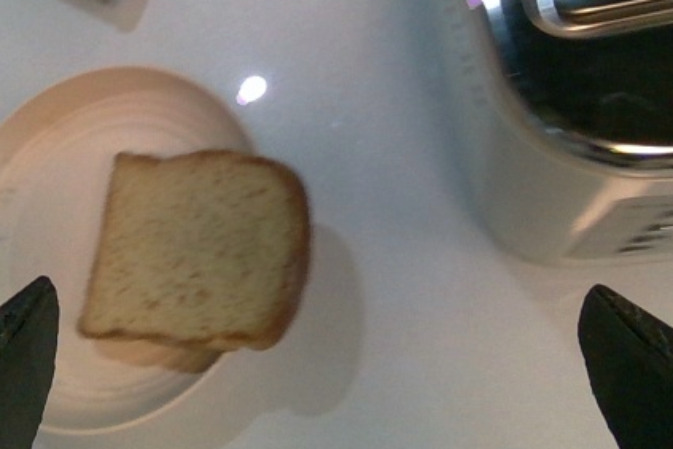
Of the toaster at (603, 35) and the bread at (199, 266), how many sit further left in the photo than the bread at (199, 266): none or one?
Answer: none
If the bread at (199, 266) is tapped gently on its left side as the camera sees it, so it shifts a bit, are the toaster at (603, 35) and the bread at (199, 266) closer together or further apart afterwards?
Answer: closer together
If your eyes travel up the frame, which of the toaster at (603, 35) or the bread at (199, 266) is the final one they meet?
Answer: the toaster
